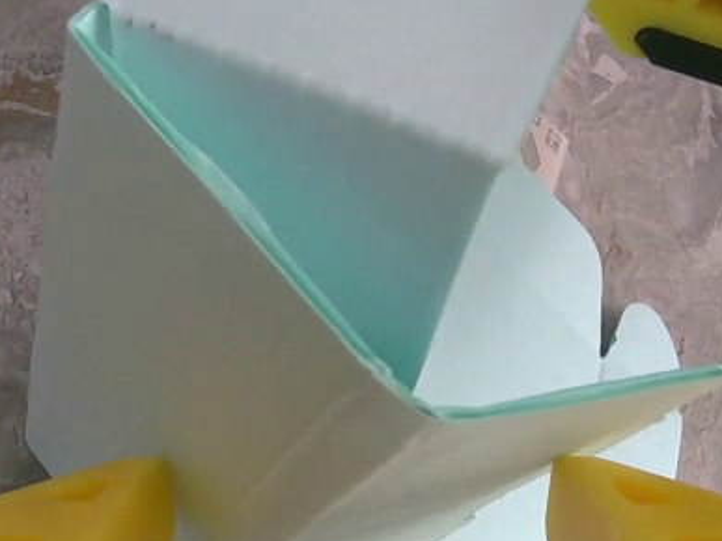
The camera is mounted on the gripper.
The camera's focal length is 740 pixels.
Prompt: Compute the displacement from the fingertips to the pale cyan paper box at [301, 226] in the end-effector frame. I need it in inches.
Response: left: 0.2 inches, up: 1.7 inches and back: 0.4 inches

